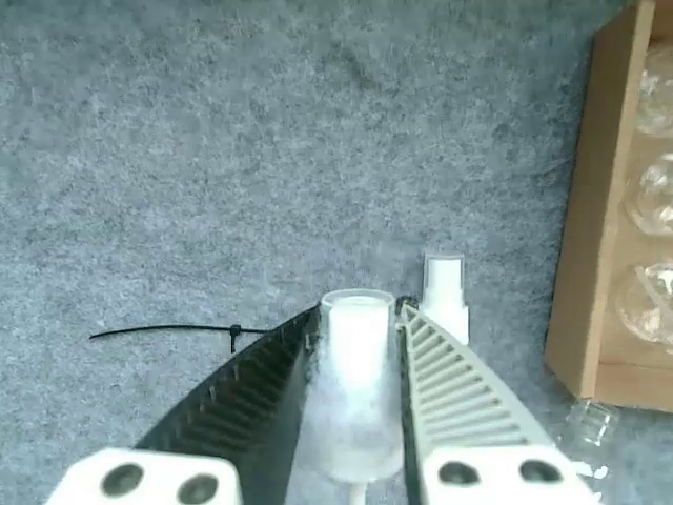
pixel (636, 23) depth estimate:
6.4 inches
pixel (439, 235) depth estimate:
8.7 inches
pixel (500, 23) depth estimate:
8.0 inches
pixel (559, 488) depth estimate:
2.8 inches
pixel (145, 201) depth estimate:
9.0 inches
pixel (529, 310) depth estimate:
8.7 inches
distance from camera to pixel (573, 294):
7.7 inches
